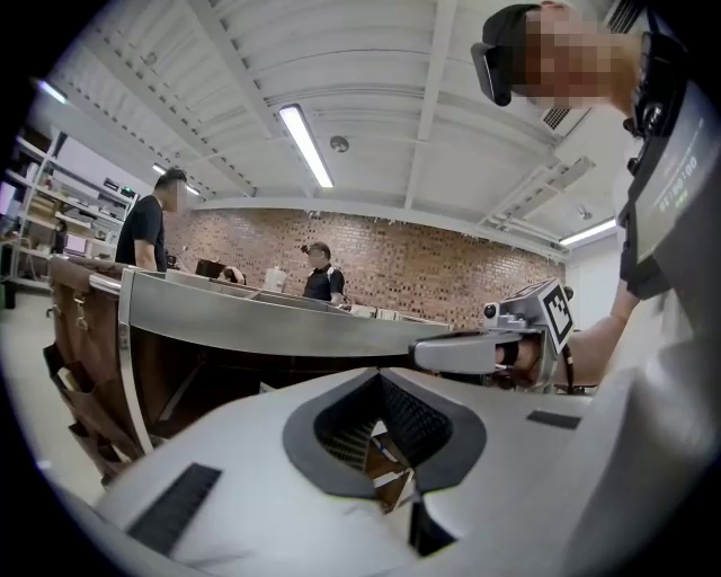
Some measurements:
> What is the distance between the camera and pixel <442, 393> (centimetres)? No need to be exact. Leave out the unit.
7
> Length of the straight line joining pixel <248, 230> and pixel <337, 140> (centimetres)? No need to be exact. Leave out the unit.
221
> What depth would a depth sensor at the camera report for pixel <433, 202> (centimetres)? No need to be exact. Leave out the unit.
232
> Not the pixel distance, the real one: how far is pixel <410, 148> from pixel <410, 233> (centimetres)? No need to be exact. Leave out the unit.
117
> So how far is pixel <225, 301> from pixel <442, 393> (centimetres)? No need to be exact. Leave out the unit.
27
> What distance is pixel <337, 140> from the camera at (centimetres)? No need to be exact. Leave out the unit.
128
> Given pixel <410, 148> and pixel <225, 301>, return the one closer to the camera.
pixel <225, 301>
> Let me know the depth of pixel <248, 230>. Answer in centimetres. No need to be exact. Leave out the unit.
253
